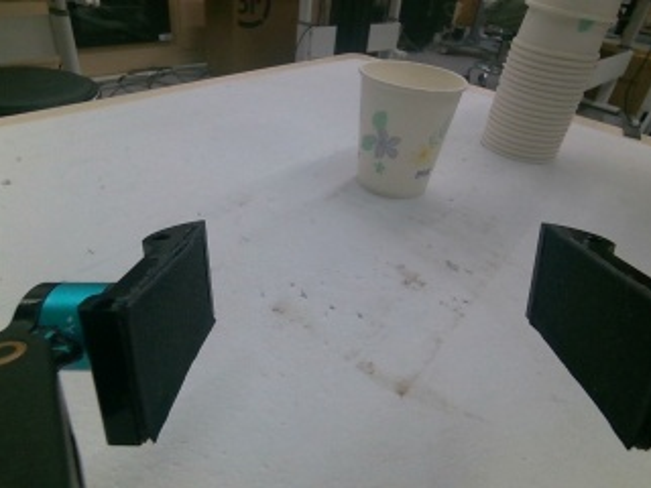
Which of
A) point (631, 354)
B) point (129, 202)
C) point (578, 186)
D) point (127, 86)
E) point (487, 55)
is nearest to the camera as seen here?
point (631, 354)

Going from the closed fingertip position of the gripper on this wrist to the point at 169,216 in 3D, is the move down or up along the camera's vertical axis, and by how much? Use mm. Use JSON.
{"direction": "up", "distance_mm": 24}

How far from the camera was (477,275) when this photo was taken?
254mm

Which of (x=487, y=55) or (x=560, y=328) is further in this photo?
(x=487, y=55)

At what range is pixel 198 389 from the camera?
0.175 metres

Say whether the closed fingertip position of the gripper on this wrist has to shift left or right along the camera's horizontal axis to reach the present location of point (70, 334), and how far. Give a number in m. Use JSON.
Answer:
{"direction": "left", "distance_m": 0.054}

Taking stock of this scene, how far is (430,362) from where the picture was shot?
19.7 centimetres

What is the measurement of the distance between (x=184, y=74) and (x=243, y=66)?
0.354 meters

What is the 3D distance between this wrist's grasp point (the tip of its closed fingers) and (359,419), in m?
0.084

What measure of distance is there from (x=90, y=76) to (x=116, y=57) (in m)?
0.174

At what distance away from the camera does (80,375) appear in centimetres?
17.6

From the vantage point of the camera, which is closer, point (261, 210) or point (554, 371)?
point (554, 371)

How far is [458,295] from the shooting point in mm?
237

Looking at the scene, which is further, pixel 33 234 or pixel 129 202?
pixel 129 202

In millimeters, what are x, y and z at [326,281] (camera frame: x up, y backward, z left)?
(-20, -236, -1)

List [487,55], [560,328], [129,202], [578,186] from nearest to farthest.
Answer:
[560,328], [129,202], [578,186], [487,55]

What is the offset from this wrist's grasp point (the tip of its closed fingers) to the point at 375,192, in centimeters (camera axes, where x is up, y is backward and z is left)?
(4.5, -20.6, -2.5)

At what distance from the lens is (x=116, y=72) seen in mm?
2417

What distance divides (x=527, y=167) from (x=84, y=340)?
15.84 inches

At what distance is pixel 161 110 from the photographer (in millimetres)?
413

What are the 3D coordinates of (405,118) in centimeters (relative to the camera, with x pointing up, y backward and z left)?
(7.9, -27.9, -5.1)

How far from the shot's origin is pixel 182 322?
0.086 meters

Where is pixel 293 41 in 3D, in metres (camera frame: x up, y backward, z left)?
(1.189, -2.590, 0.185)

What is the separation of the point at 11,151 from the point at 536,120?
1.369 ft

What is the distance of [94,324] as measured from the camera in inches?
2.60

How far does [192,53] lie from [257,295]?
2815 mm

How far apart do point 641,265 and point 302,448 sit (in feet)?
0.836
